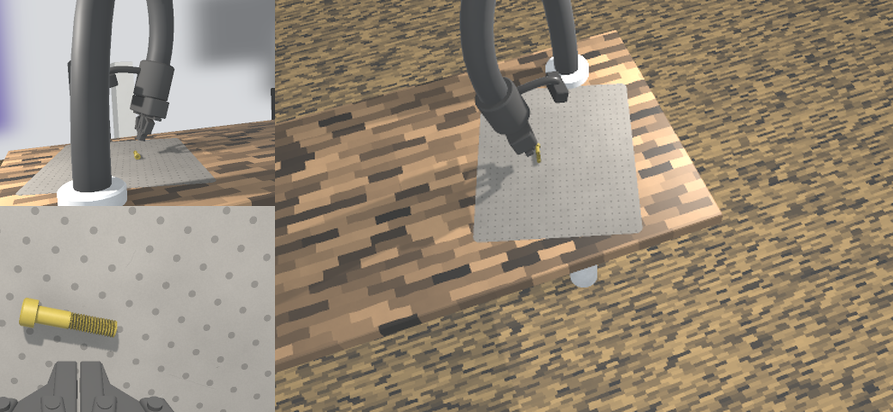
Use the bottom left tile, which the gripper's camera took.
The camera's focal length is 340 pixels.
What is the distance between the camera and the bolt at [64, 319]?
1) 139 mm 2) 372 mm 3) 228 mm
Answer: 1
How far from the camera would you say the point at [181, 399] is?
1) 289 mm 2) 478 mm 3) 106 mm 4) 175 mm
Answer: 4
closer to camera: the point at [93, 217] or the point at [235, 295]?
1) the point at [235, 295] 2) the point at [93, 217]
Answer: 2
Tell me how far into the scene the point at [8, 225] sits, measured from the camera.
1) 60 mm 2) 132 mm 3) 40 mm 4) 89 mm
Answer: 2
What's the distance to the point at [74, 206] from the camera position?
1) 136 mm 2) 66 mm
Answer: 1
